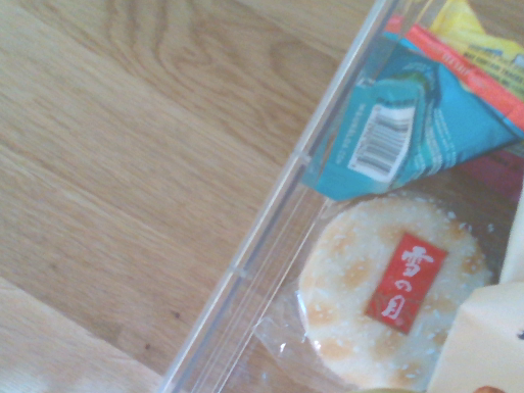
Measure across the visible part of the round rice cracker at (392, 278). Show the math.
Actual span ≈ 7.2 cm
Endpoints: (335, 373), (436, 206)
Apparent span = √((436 − 335)² + (373 − 206)²) = 195 px
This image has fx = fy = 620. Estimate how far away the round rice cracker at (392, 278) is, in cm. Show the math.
Distance from the camera = focal length × actual span / apparent span = 620 × 7.2 / 195 = 22.9 cm
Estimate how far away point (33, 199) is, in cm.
25.5
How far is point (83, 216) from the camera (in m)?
0.255
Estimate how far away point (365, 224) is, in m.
0.230
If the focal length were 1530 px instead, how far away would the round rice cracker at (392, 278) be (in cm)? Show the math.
Distance from the camera = focal length × actual span / apparent span = 1530 × 7.2 / 195 = 56.5 cm
